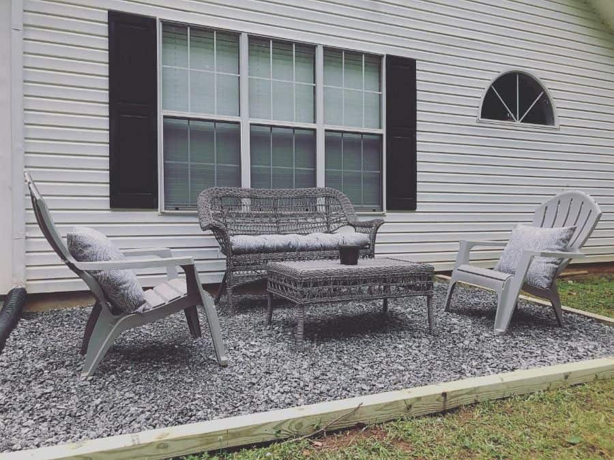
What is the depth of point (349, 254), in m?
2.852
